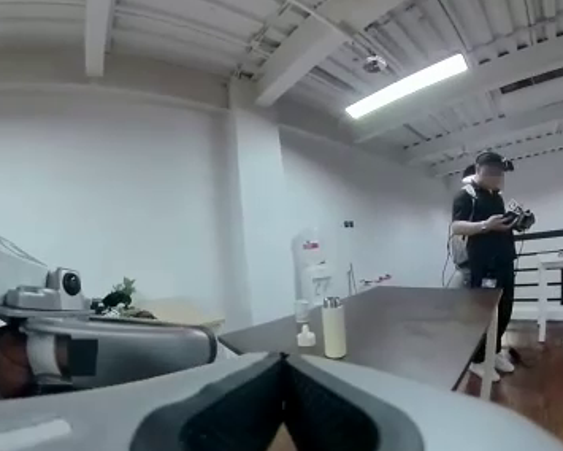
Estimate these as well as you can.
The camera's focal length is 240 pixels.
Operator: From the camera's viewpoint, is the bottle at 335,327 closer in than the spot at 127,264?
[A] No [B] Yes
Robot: B
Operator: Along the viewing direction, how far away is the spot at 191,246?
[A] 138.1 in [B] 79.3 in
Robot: B
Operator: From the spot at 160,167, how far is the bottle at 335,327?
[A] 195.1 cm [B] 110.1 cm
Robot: A
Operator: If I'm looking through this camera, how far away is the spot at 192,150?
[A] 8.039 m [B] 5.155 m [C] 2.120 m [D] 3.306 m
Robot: C
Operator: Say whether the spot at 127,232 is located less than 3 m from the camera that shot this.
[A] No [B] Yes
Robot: B
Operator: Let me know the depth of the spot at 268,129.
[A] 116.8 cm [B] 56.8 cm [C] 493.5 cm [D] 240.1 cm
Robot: D
